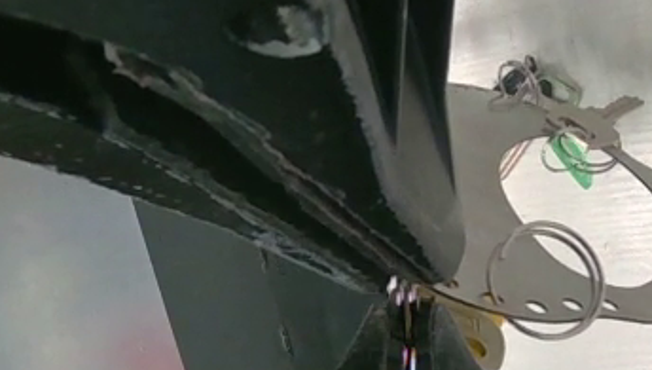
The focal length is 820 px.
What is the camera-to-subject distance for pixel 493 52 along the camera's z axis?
33.6cm

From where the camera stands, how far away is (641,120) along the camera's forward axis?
1.049 ft

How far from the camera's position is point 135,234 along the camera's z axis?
1.439 feet

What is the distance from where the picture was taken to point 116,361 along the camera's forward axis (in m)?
0.471

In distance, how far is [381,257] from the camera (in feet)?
0.396

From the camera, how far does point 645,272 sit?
0.336 m

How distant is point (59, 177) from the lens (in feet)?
1.469

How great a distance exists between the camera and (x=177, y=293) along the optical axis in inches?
17.22

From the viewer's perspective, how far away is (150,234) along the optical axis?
0.433 metres
